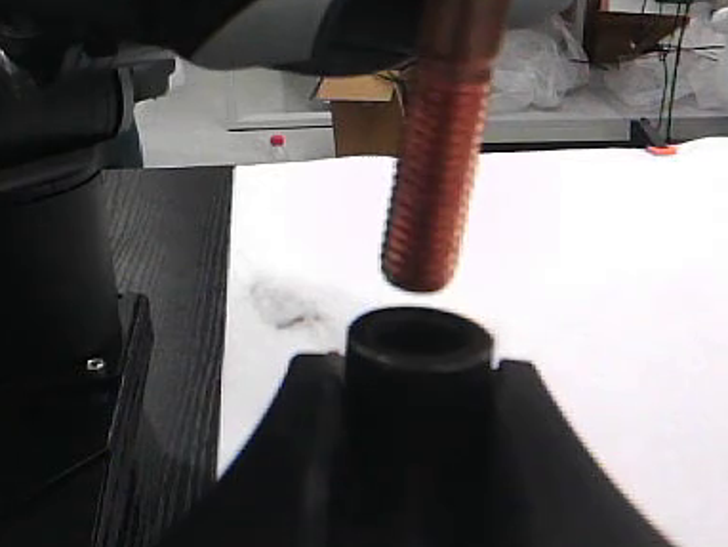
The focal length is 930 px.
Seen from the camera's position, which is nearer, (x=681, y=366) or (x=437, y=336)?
(x=437, y=336)

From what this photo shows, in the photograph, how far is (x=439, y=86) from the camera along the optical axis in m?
0.100

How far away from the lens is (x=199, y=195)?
2.153 ft

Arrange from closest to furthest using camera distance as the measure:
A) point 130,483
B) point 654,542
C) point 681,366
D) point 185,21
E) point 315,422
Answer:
point 654,542 < point 315,422 < point 185,21 < point 130,483 < point 681,366

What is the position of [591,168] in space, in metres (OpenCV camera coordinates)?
(0.171, -0.078, 0.685)

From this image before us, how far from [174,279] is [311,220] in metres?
0.108

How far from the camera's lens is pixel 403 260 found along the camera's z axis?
0.358ft

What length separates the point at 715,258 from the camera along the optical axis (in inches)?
21.58

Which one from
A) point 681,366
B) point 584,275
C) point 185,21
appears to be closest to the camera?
point 185,21

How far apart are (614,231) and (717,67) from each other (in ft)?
5.856

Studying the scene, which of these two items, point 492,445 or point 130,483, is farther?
point 130,483

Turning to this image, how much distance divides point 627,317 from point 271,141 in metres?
2.326

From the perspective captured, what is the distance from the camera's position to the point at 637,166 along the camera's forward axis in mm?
686

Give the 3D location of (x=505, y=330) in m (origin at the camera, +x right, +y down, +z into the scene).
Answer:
(0.073, 0.030, 0.482)

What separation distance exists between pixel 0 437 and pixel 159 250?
0.193 meters

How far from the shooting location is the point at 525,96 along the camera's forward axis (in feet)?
7.347

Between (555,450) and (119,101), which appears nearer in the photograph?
(555,450)

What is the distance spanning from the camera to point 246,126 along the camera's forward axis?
2945mm

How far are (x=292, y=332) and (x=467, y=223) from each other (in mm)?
168

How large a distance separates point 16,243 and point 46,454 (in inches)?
3.38

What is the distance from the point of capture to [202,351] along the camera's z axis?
474 millimetres

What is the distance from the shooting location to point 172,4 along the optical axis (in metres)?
0.139

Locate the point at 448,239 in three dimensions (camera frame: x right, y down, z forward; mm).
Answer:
(10, -4, 108)
